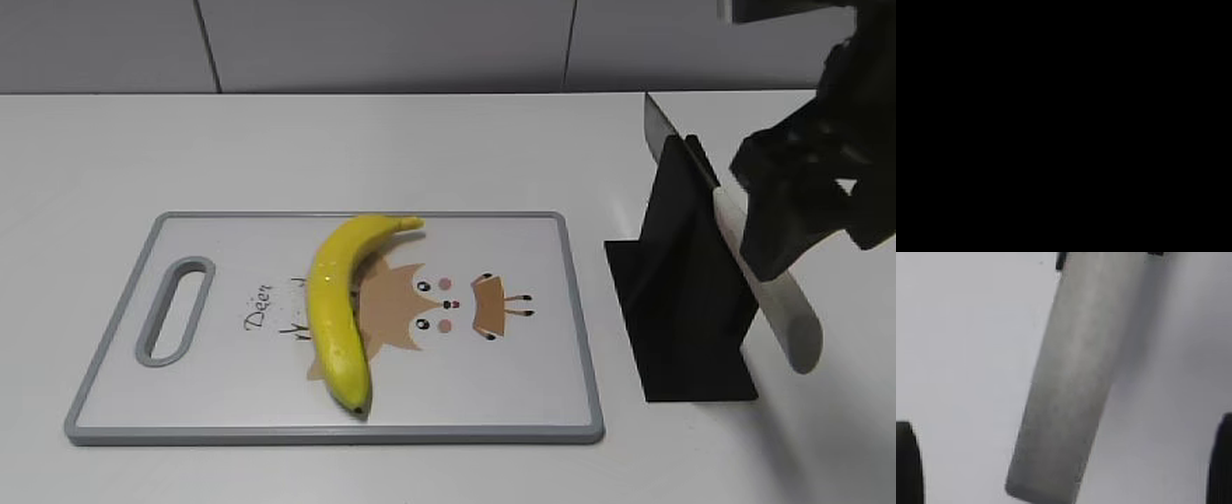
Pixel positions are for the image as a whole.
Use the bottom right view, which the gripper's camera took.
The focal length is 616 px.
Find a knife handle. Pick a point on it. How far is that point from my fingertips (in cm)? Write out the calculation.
Where the fingertips would meet: pixel (1069, 469), depth ≈ 12.1 cm
Knife handle: pixel (1092, 301), depth ≈ 14.1 cm
Ahead = object depth - fingertip depth = 14.1 - 12.1 = 2.0 cm
Right of the fingertips ≈ 0.5 cm
Down from the fingertips ≈ -3.4 cm
Straight-line distance = √(ahead² + right² + down²) = √(2.0² + 0.5² + (-3.4)²) = 4.0 cm
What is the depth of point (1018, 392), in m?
0.301
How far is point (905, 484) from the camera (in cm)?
10.7
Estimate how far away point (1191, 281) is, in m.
0.286
